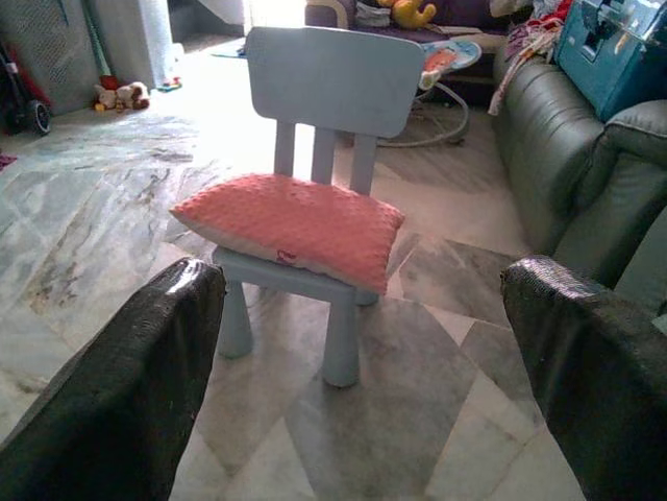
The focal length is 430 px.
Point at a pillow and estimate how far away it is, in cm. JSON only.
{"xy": [323, 229], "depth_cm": 78.5}
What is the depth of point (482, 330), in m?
1.089
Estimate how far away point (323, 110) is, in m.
0.884
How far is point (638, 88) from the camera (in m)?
0.921
